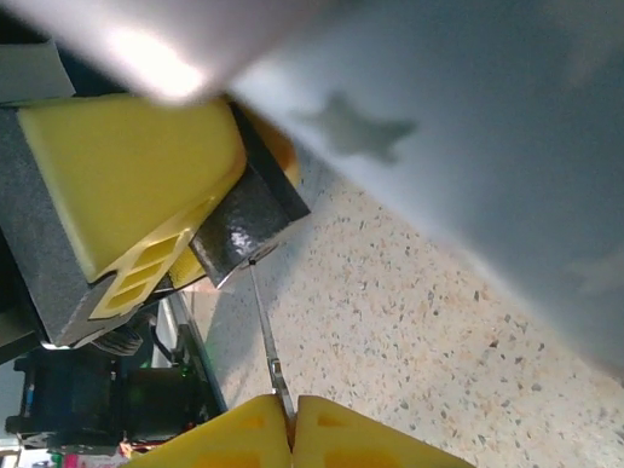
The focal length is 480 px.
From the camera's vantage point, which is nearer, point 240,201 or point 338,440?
point 338,440

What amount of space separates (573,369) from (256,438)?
8.4 cm

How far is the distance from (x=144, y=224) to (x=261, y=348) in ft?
0.769

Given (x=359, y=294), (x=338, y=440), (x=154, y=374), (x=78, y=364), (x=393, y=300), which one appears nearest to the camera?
(x=338, y=440)

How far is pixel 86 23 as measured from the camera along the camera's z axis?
39mm

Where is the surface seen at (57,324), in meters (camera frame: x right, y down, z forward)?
(-0.055, 0.020, 0.099)

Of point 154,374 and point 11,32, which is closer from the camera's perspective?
point 11,32

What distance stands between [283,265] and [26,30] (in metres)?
0.183

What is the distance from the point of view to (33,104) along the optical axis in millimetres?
83

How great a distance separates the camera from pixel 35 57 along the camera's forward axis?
136 mm

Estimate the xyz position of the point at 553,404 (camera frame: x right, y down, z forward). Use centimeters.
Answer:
(6.0, 4.3, 11.9)

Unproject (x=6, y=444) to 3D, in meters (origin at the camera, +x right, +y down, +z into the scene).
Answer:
(-0.231, 0.159, 0.338)

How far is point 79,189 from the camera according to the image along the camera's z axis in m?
0.082

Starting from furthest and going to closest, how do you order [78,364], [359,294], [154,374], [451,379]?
[154,374]
[78,364]
[359,294]
[451,379]

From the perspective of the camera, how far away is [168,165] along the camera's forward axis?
0.084m

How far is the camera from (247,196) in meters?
0.094

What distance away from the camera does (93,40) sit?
0.041 m

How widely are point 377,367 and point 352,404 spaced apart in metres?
0.026

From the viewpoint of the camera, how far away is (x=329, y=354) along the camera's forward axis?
22.4 centimetres

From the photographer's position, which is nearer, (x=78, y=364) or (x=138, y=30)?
(x=138, y=30)

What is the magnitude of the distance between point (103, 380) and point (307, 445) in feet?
1.200

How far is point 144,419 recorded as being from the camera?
1.283 feet

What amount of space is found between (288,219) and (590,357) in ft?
0.258
